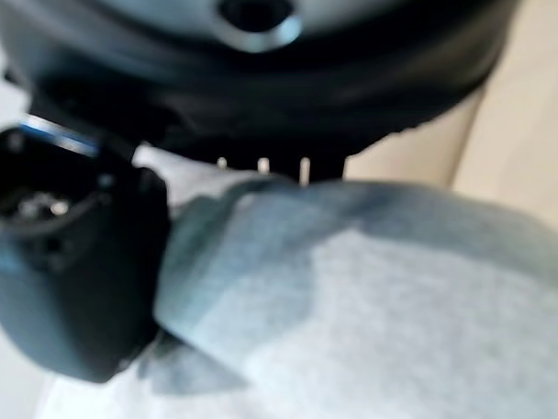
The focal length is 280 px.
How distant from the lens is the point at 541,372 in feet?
0.28

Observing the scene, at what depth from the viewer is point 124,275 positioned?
0.07m

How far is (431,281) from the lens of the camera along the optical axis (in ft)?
0.33

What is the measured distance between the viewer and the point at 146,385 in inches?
3.15

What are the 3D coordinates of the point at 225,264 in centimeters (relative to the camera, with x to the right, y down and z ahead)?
(-1.6, 1.6, 8.2)

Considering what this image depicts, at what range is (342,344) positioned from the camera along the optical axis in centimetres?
9.6

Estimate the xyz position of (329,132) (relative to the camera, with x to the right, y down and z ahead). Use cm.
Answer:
(1.2, -1.9, 6.8)

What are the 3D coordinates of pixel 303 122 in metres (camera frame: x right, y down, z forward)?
(0.006, -0.020, 0.063)

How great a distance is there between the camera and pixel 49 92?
57 mm

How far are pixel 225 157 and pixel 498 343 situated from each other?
112 millimetres

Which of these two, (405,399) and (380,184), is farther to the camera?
(380,184)

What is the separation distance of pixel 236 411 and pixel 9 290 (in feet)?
0.29

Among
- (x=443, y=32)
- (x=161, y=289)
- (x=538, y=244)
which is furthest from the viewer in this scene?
(x=538, y=244)

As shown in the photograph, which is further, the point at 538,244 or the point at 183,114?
the point at 538,244

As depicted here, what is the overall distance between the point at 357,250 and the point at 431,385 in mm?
51

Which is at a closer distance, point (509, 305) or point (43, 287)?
point (43, 287)

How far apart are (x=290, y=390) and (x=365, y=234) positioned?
0.07m

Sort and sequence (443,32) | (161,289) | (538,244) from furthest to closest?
1. (538,244)
2. (161,289)
3. (443,32)

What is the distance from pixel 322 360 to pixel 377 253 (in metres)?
0.04

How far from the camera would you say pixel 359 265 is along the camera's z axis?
0.10 m

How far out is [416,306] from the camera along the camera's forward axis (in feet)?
0.32

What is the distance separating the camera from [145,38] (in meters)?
0.05

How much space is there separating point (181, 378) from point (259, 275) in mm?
35
